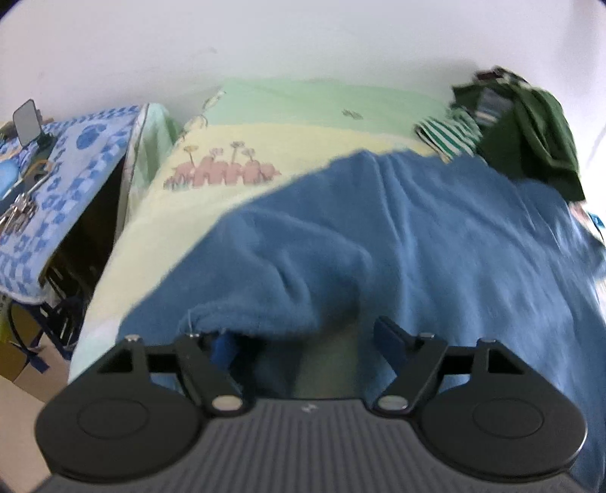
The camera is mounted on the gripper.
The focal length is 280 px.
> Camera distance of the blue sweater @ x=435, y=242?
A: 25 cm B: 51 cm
A
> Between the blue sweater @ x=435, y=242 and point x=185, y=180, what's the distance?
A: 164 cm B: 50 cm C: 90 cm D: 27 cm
D
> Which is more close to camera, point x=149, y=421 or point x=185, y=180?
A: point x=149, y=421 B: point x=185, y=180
A
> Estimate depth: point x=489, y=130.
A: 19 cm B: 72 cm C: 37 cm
C
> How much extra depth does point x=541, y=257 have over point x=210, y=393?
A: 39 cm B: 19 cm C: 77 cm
B
